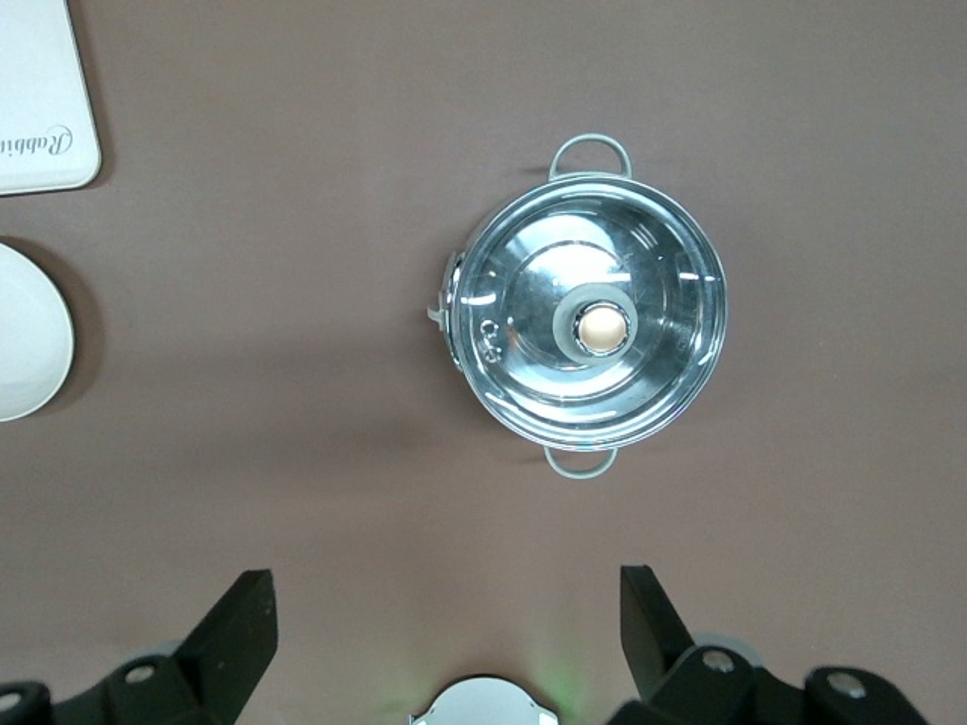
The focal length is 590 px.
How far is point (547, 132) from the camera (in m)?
0.60
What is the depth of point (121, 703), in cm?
9.6
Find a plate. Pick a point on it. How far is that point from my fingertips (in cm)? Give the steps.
Where the fingertips would meet: at (448, 577), depth ~ 16.4 cm
Plate: at (35, 317), depth ~ 62.1 cm
Ahead = object depth - fingertip depth = 62.1 - 16.4 = 45.7 cm
Right of the fingertips ~ -47.4 cm
Down from the fingertips ~ -11.0 cm
Distance = sqrt(ahead**2 + right**2 + down**2) = sqrt(45.7**2 + (-47.4)**2 + (-11.0)**2) = 66.8 cm
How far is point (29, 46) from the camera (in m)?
0.57
